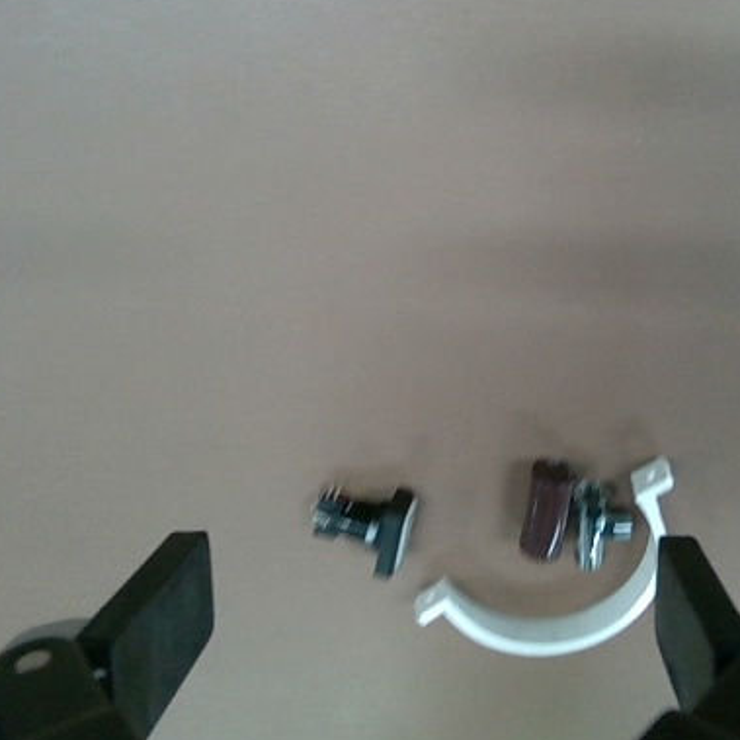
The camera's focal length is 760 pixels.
Question: Gripper-to-white curved strip at (573, 633) alignment offset, please. (Unit: inches) A rough figure will do. Answer in JSON. Count right and up as positive.
Answer: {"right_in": 3, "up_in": -8}

Question: Distance from the jaw tips to the white curved strip at (573, 633) along the approach axis in inches? A rough figure will do. Answer in JSON.
Answer: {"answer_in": 14}

